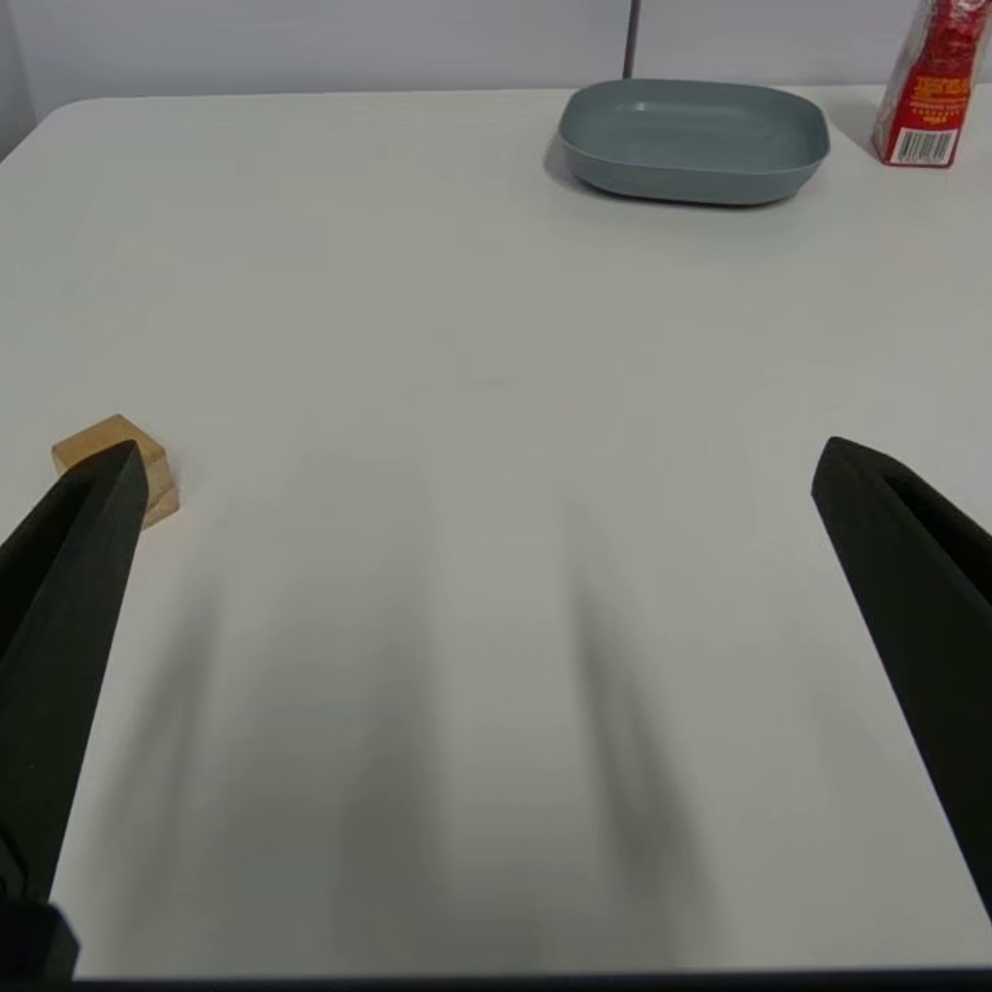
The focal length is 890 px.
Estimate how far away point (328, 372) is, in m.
0.341
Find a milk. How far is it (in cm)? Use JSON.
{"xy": [933, 81], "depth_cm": 44.3}
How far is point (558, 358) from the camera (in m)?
0.343
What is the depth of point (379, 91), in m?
0.587
